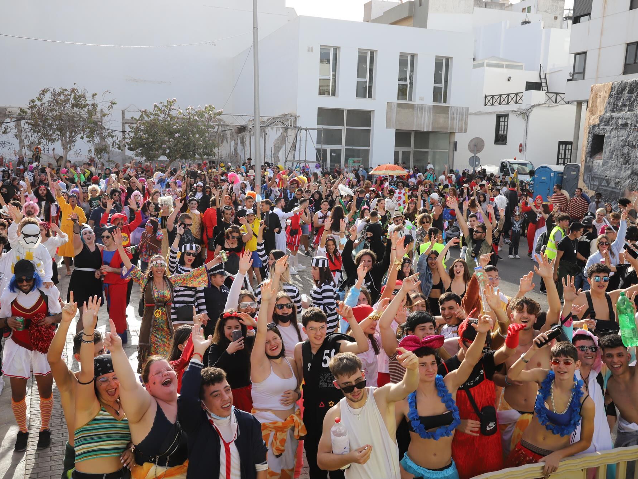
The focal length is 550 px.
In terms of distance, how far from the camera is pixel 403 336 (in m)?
4.64

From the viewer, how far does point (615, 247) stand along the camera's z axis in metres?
9.27

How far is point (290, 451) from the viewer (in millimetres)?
4306

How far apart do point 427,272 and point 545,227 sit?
626 cm

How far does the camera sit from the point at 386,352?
15.0 ft

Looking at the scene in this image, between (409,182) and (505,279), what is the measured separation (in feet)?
36.6

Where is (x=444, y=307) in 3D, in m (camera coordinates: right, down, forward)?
(1.19, 0.64, 5.19)

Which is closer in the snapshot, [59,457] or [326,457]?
[326,457]

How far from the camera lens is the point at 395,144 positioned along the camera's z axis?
3420 centimetres

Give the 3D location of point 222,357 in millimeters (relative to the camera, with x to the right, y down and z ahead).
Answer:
(-773, 946, 4446)

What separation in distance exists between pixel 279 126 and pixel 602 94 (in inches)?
552

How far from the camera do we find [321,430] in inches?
167

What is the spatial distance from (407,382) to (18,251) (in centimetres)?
511

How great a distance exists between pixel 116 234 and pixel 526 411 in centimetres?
514

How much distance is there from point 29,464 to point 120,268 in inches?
107

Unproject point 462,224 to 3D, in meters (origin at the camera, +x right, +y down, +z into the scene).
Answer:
(2.27, -0.23, 8.75)

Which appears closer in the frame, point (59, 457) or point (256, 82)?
point (59, 457)

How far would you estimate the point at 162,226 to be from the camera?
1019 cm

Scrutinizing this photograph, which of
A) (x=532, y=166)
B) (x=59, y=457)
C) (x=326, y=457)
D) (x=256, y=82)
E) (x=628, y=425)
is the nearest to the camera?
(x=326, y=457)

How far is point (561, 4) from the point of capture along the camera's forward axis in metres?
51.0

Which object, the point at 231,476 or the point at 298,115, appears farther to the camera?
the point at 298,115

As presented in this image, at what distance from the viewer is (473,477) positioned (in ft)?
11.2

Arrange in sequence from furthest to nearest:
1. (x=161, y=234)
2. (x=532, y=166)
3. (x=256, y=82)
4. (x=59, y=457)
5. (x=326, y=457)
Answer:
1. (x=532, y=166)
2. (x=256, y=82)
3. (x=161, y=234)
4. (x=59, y=457)
5. (x=326, y=457)
